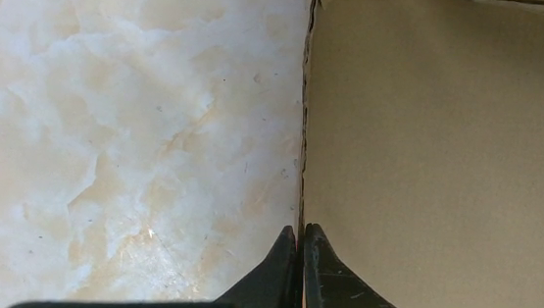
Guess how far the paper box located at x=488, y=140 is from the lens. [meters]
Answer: around 0.175 m
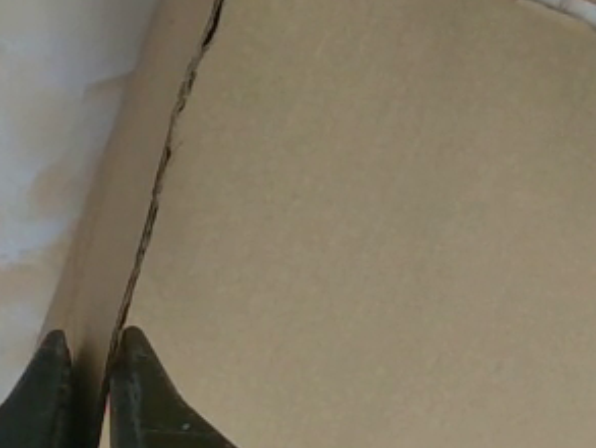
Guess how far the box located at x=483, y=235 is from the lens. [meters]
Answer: around 0.203 m
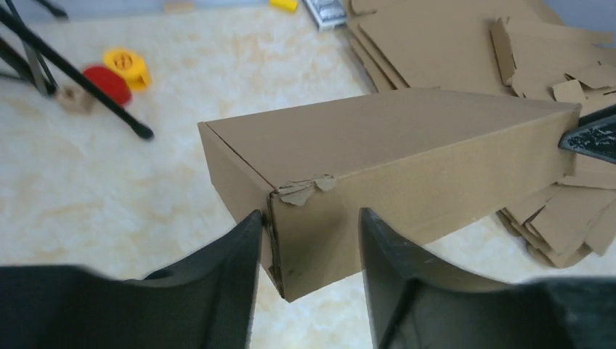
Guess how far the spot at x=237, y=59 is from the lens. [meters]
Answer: around 0.518 m
